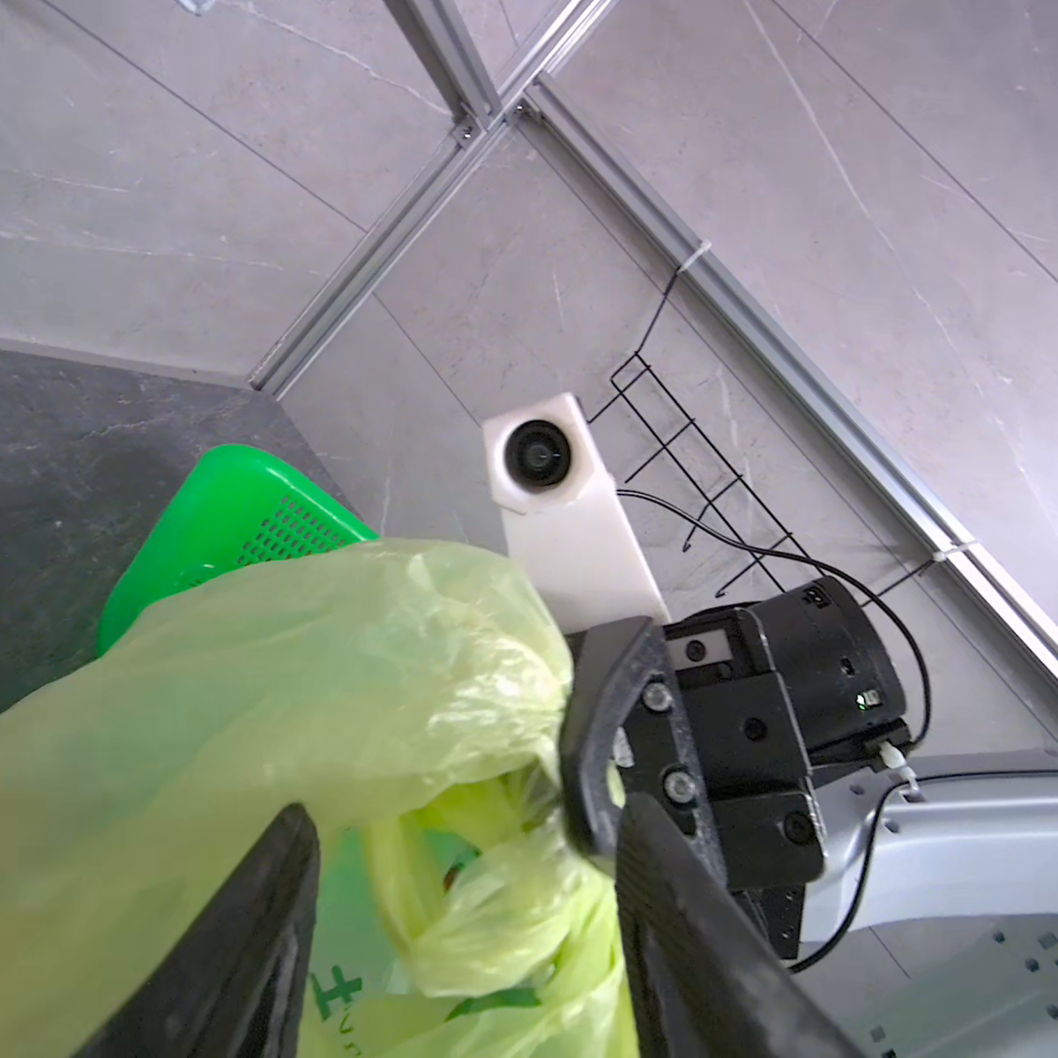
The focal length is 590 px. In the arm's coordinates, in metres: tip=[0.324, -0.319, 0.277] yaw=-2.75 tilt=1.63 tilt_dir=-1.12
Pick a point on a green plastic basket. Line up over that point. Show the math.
Green plastic basket: pixel (249, 512)
Going straight down, the gripper lands: below the picture
Offset right in the picture: about -0.059 m
Offset up in the picture: about 0.366 m
Picture right, in the arm's axes = (cos(yaw), sin(yaw)) = (cos(-2.75), sin(-2.75)) = (-0.924, -0.382)
Picture up, in the arm's axes = (-sin(yaw), cos(yaw)) = (0.382, -0.924)
Move = offset right * picture right + offset up * picture up = -0.059 * (-0.924, -0.382) + 0.366 * (0.382, -0.924) = (0.194, -0.316) m
New position = tip + move = (0.324, -0.319) + (0.194, -0.316) = (0.518, -0.635) m
Length of the move = sqrt(0.194^2 + (-0.316)^2) = 0.371 m
Already lined up (within 0.02 m)? 0.371 >= 0.02, so no
